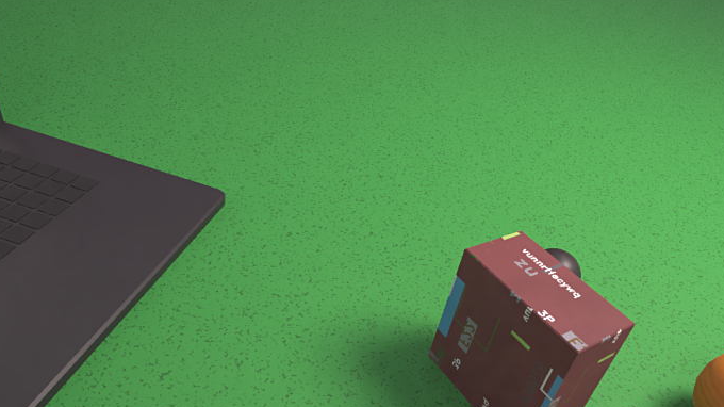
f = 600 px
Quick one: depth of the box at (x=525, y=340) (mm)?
approx. 339 millimetres

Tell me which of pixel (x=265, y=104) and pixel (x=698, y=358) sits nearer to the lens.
pixel (x=698, y=358)

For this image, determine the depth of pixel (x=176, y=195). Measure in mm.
approx. 502 millimetres

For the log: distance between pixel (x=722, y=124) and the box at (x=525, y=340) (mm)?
approx. 698 millimetres

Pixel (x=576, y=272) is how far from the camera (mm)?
approx. 470 millimetres

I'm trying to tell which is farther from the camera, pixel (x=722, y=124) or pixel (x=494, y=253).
pixel (x=722, y=124)

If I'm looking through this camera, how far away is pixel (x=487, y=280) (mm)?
approx. 355 millimetres

